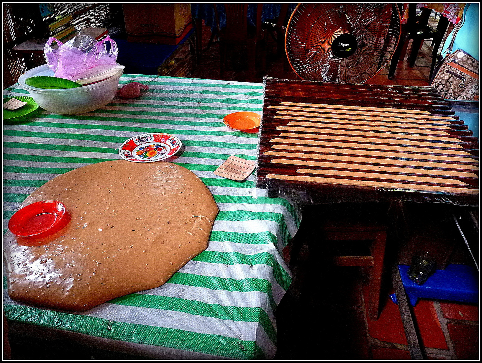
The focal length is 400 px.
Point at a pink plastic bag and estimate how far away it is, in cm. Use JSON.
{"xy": [78, 55], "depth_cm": 123.7}
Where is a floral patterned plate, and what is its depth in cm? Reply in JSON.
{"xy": [150, 147], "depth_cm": 113.8}
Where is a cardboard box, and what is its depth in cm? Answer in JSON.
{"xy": [157, 23], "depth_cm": 228.3}
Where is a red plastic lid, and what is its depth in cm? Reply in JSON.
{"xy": [39, 219], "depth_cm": 91.0}
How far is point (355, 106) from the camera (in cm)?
124.3
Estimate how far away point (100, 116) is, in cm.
130.8
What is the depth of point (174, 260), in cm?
84.4
